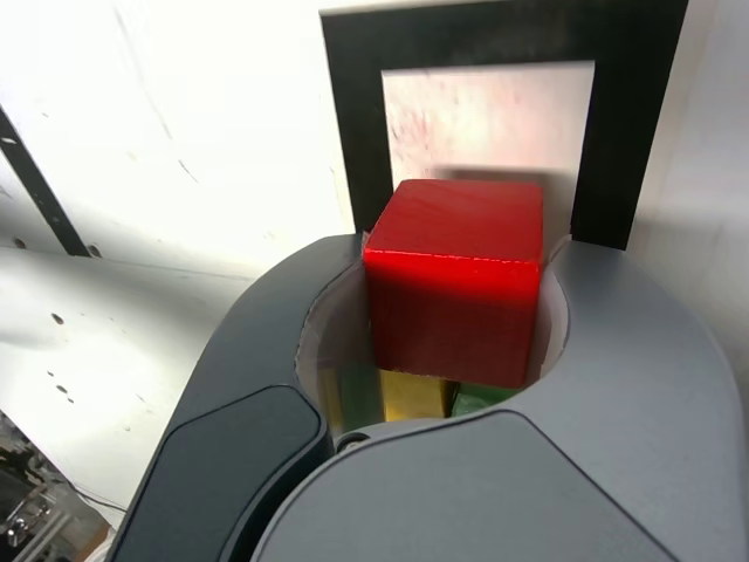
Operator: Looking at the picture, what's the actual width of the red cube near [455, 282]?
Robot: approximately 39 mm
Operator: Give me a length estimate for the red cube near [455, 282].
Robot: approximately 55 mm
